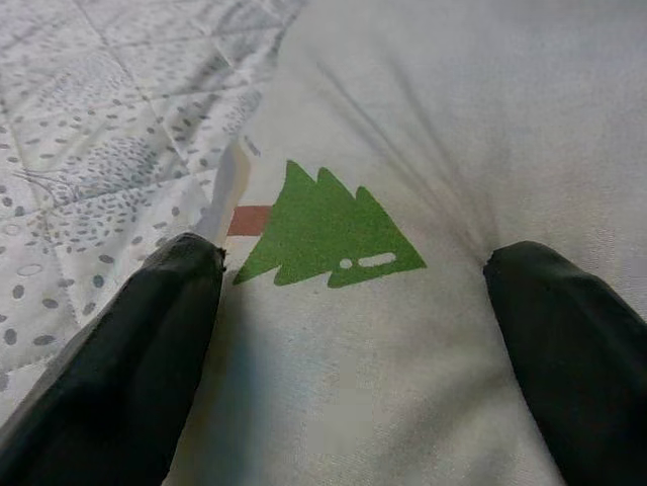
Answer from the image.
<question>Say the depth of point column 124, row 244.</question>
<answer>241 mm.</answer>
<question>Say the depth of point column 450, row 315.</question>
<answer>85 mm.</answer>
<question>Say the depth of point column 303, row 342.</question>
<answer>81 mm.</answer>
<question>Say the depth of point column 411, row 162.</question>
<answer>109 mm.</answer>
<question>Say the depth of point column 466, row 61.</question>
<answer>116 mm.</answer>
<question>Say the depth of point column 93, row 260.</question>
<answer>231 mm.</answer>
